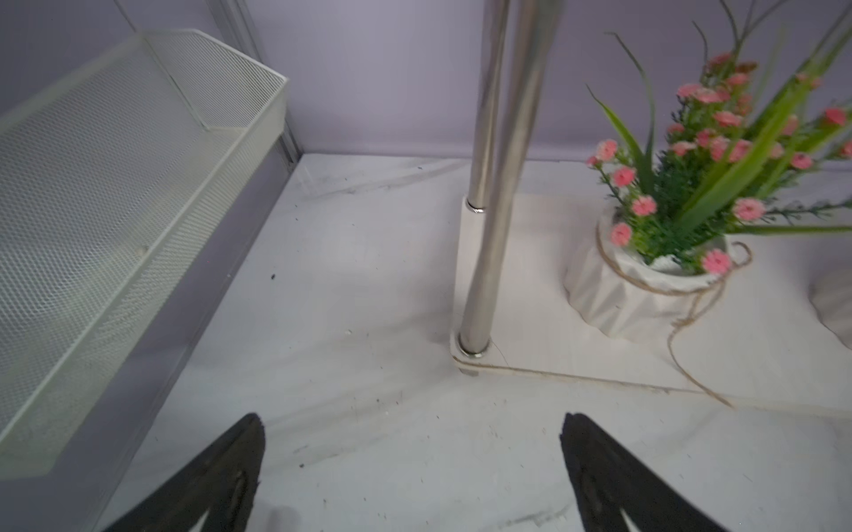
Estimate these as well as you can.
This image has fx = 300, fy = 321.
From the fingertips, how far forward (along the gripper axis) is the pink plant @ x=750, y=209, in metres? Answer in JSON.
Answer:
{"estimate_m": 0.076}
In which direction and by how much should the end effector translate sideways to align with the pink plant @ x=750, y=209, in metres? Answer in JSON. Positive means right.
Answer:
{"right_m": 0.159}
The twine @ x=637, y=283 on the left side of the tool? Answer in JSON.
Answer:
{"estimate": false}
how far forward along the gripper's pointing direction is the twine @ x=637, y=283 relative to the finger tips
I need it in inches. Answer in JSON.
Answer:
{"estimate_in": 4.6}
